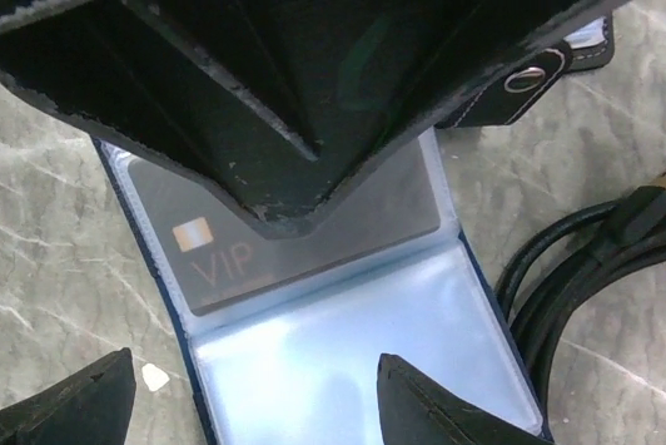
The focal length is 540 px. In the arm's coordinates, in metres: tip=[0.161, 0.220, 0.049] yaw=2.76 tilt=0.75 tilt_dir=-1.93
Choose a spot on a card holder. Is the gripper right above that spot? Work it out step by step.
Card holder: at (291, 307)
Going straight down, the gripper lands at: (257, 344)
Gap right in the picture ≈ 0.010 m
Gap up in the picture ≈ 0.012 m
Picture right, in the arm's axes = (cos(yaw), sin(yaw)) = (cos(2.76), sin(2.76)) = (-0.928, 0.372)
Picture up, in the arm's axes = (-sin(yaw), cos(yaw)) = (-0.372, -0.928)
Move = gap right × picture right + gap up × picture up = 0.010 × (-0.928, 0.372) + 0.012 × (-0.372, -0.928) = (-0.014, -0.007) m
Goal = tip + move = (0.161, 0.220) + (-0.014, -0.007) = (0.147, 0.213) m
Length of the move = √((-0.014)² + (-0.007)²) = 0.016 m
Lined up (within 0.02 m)? 0.016 < 0.02, so yes
